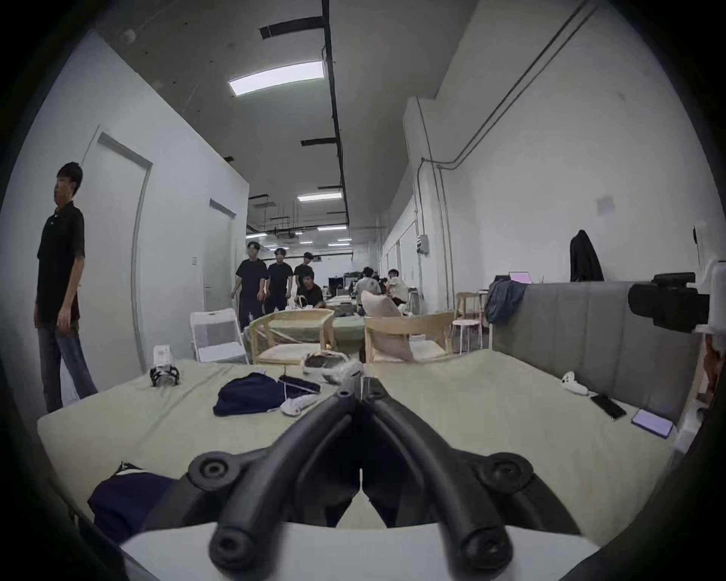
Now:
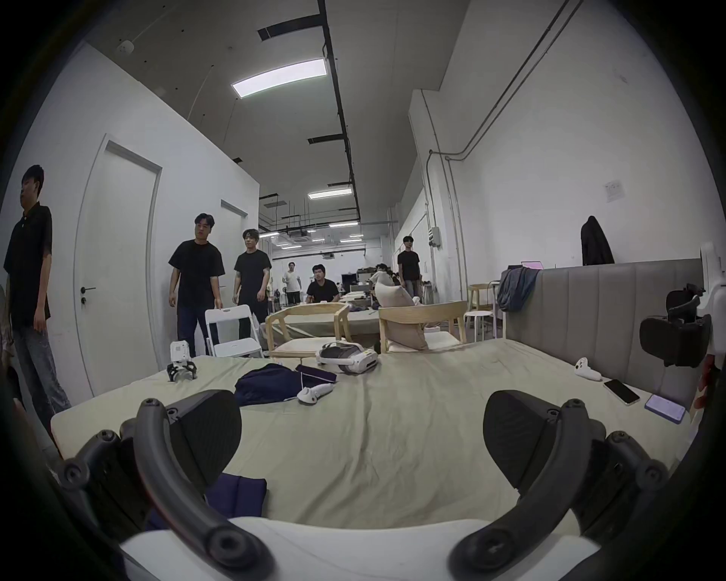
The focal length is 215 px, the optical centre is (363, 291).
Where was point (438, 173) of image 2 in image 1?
[429, 181]
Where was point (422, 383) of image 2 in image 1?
[407, 395]
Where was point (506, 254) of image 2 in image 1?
[493, 265]
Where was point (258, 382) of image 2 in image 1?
[240, 391]
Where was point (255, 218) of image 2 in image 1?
[244, 218]
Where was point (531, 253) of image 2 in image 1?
[519, 263]
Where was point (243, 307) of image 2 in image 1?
[229, 311]
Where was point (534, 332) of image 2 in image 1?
[521, 344]
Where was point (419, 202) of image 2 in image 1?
[408, 209]
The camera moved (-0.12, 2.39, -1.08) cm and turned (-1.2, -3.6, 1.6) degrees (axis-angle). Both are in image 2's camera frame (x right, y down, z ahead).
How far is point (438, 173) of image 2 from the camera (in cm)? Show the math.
Match in image 1: (429, 181)
Lens distortion: too large to triangulate
Depth by eye ~ 365.2 cm
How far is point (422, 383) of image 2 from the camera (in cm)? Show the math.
Match in image 1: (407, 395)
Lens distortion: too large to triangulate
Depth by eye ~ 70.8 cm
